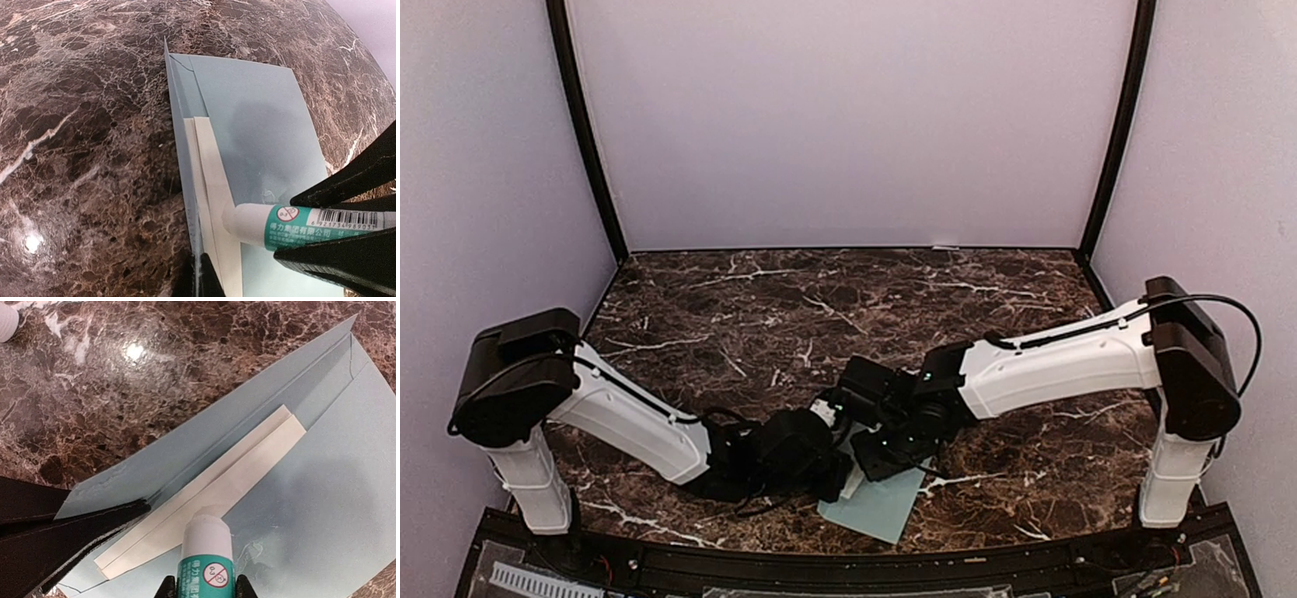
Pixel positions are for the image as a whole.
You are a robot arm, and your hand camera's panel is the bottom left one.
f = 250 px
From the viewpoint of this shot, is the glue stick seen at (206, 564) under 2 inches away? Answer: No
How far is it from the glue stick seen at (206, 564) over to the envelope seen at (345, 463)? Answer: 3.1 inches
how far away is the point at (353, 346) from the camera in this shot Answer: 3.9 inches
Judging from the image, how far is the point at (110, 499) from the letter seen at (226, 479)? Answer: 2.0 inches
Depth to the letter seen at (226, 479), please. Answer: 4.4 inches
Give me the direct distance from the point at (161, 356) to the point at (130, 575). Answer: 4.4 inches
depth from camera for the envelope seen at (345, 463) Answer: 4.2 inches
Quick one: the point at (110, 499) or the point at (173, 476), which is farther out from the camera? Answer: The point at (173, 476)
